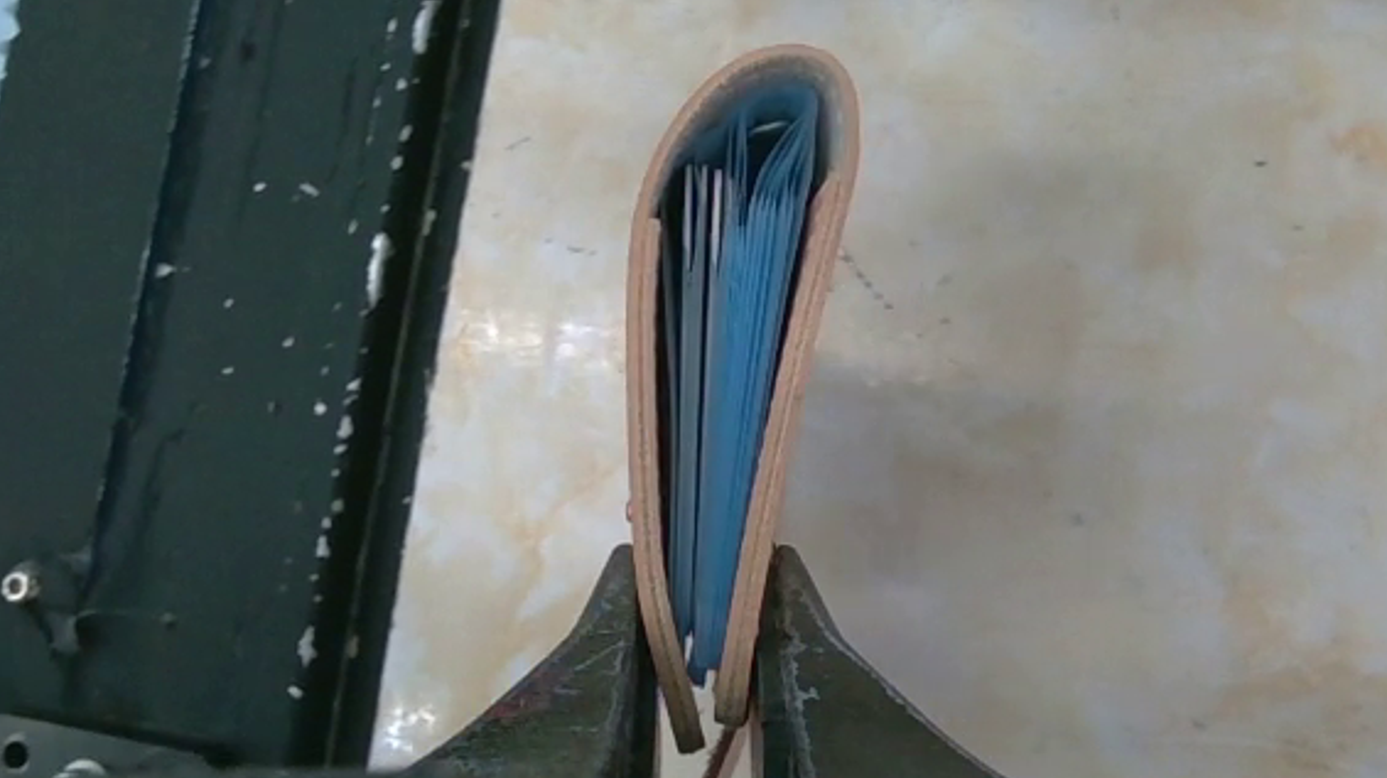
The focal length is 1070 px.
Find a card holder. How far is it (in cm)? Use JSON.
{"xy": [749, 177], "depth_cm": 11.9}
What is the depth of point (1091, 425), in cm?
23.8
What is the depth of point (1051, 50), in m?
0.247
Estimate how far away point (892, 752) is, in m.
0.082
